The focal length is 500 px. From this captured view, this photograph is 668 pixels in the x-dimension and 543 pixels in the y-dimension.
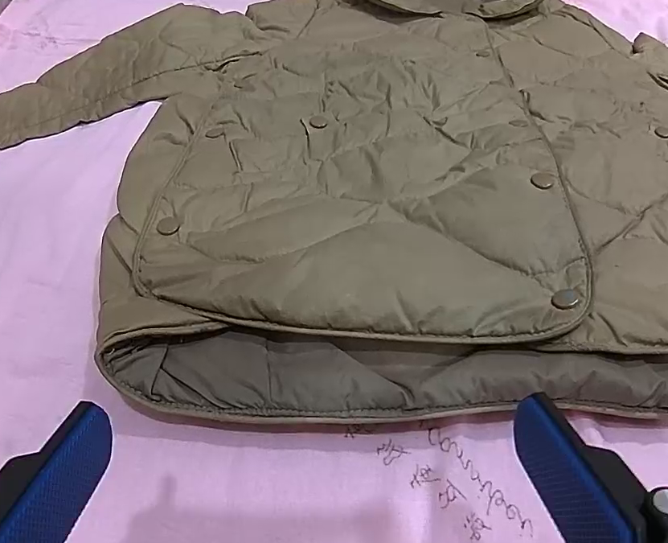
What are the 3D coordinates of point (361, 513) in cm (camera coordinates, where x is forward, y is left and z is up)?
(17.0, -1.1, -9.0)

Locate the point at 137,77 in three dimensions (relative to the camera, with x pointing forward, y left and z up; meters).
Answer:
(0.415, 0.182, 0.181)

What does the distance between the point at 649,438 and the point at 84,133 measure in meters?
0.459

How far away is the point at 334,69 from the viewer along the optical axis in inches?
15.44

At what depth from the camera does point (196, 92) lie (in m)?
0.365

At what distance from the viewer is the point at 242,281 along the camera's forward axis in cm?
20.2

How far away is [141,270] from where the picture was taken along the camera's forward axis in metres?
0.219

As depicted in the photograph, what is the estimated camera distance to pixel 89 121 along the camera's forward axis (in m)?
0.401

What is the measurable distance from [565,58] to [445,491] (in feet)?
1.457

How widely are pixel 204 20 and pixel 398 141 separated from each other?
303mm

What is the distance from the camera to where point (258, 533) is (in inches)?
6.53

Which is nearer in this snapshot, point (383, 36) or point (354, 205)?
point (354, 205)

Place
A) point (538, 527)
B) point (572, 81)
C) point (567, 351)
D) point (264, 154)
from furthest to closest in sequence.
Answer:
1. point (572, 81)
2. point (264, 154)
3. point (567, 351)
4. point (538, 527)

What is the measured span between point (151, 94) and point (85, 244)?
7.38 inches

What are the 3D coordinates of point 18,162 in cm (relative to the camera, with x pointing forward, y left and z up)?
(36.3, 27.5, 9.3)

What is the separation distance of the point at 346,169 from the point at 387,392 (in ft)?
0.499

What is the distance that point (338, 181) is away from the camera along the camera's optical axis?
0.282 metres

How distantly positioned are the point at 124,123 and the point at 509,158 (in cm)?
31.2

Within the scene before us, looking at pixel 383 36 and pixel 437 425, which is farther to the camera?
pixel 383 36

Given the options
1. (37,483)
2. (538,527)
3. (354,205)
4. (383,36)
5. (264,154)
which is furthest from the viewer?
(383,36)

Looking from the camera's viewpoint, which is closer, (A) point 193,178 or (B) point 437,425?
(B) point 437,425

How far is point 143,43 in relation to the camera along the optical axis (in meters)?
0.440

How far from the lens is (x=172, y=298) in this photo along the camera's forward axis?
8.02 inches
